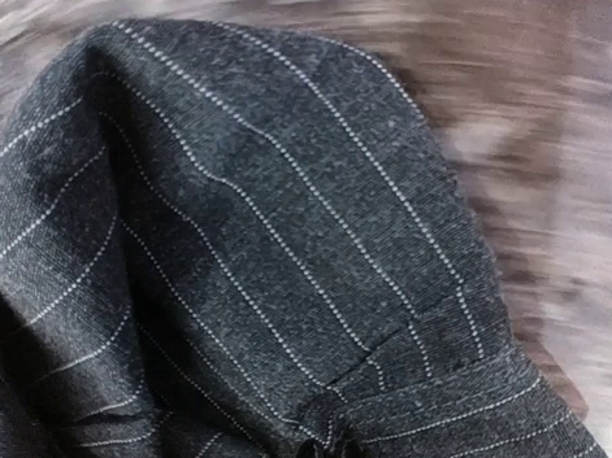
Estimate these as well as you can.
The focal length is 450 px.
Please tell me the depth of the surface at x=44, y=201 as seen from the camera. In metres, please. Its depth is about 0.058m.
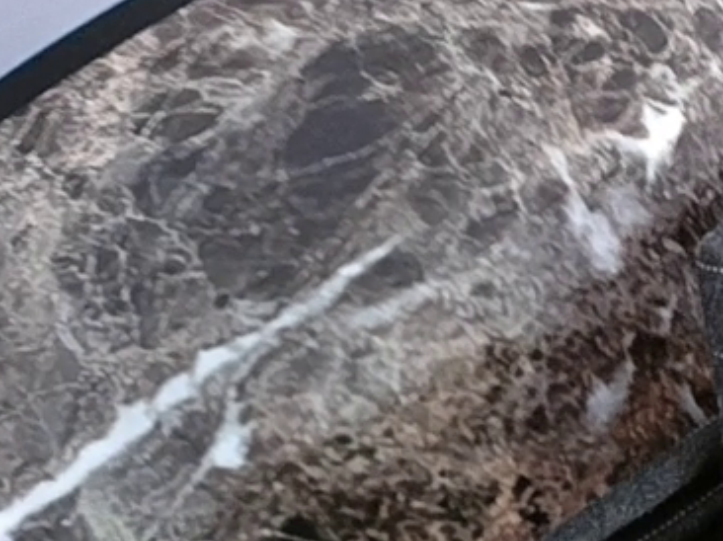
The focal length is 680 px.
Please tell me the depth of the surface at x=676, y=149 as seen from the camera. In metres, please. Its depth is about 0.129m.
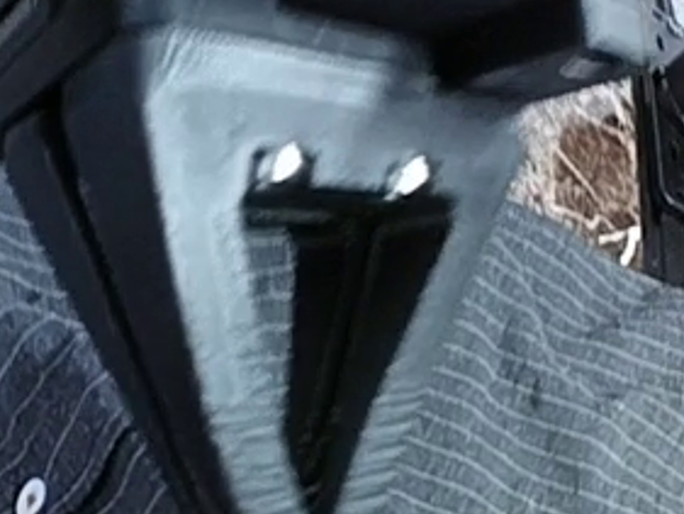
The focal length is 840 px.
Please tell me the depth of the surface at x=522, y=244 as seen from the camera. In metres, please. Its depth is about 0.400m.
